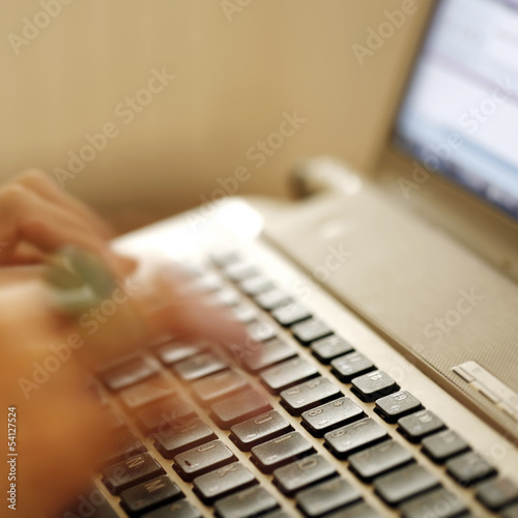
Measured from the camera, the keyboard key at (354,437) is 0.28 m away.
